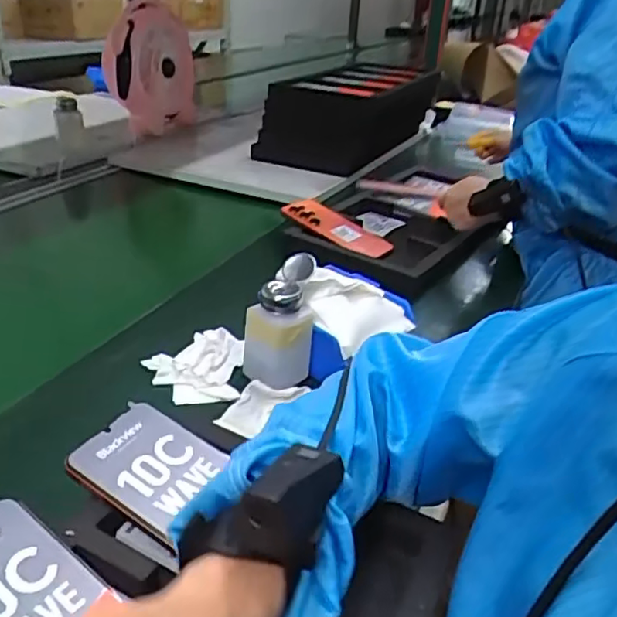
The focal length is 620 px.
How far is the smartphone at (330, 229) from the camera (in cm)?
93.0
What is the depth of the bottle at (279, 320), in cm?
61.2
